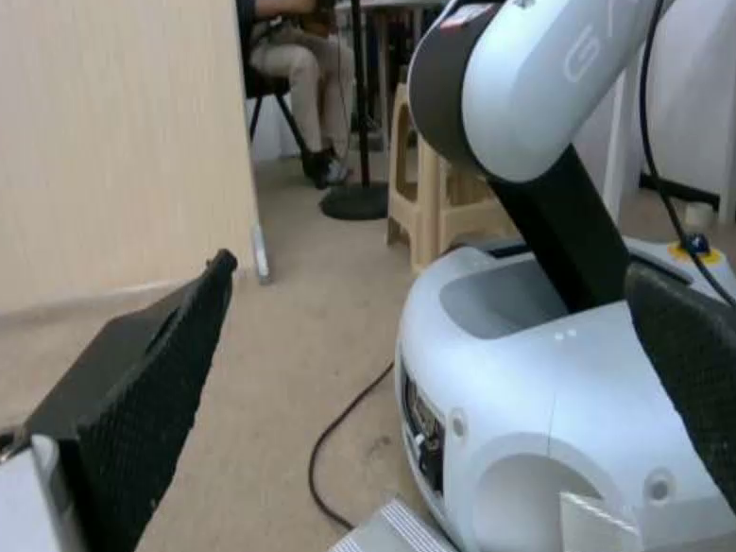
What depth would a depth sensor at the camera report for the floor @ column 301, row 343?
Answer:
About 1.10 m from the camera.
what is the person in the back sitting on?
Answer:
a black chair
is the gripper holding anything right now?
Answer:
no, nothing
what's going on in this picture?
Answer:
a white and black robot with a bent arm sits on a beige floor between two dark gripper fingers, with stools and a seated person in the background.
